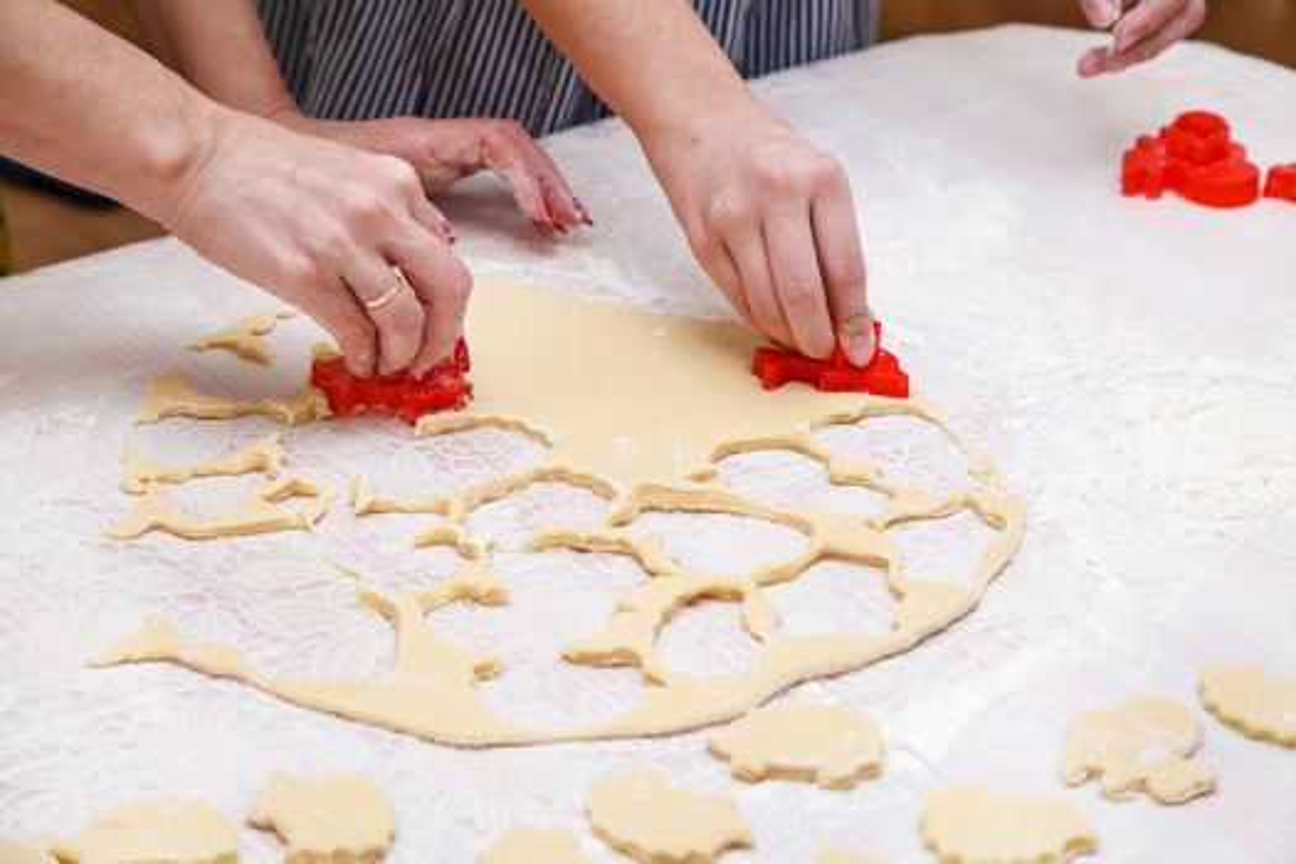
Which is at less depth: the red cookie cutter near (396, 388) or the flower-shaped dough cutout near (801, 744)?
flower-shaped dough cutout

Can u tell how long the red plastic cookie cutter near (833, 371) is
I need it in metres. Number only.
0.072

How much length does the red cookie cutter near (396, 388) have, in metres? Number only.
0.072

